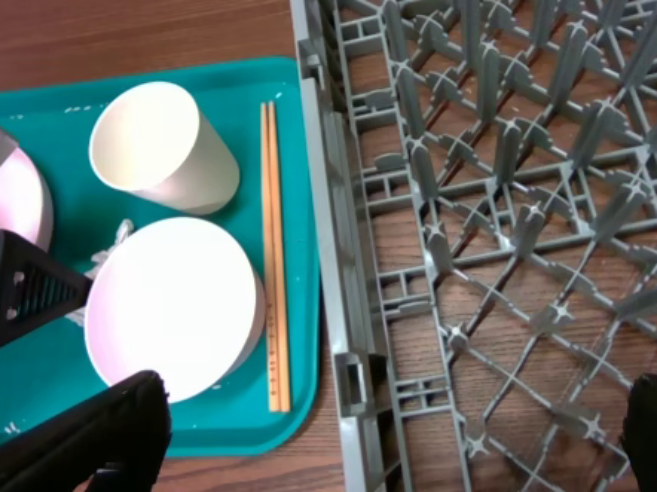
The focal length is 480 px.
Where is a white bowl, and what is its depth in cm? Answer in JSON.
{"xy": [177, 296], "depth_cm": 34.7}
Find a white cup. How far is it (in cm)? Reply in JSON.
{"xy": [159, 155], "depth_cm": 31.5}
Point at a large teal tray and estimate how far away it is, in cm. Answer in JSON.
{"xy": [18, 385], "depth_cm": 36.1}
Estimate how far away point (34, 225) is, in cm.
38.6
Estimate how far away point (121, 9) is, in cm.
46.6
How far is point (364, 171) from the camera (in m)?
0.355
